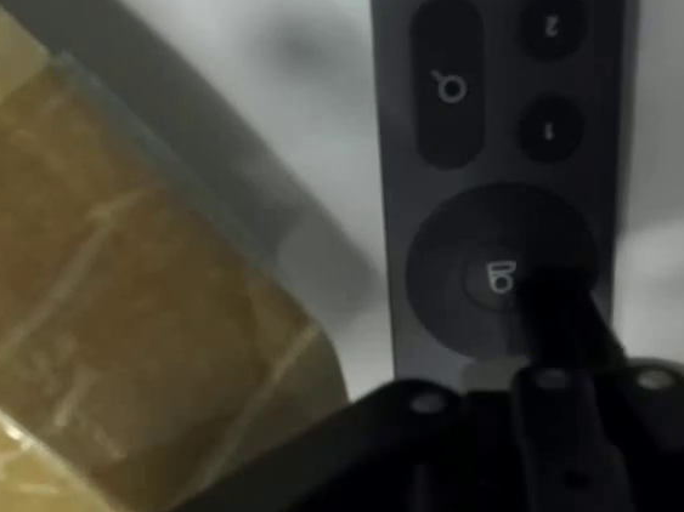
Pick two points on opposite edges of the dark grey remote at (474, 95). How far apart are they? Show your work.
True size ~ 4.9 cm
Endpoints: (378, 96), (632, 94)
Apparent size = sqrt((632 - 378)**2 + (96 - 94)**2) = 254 px
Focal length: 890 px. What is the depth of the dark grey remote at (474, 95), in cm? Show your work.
Distance from the camera = focal length * true size / apparent size = 890 * 4.9 / 254 = 17.2 cm
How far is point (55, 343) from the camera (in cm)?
11.5
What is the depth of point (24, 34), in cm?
12.1
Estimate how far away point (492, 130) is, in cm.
17.0
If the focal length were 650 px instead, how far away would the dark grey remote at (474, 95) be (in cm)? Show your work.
Distance from the camera = focal length * true size / apparent size = 650 * 4.9 / 254 = 12.5 cm
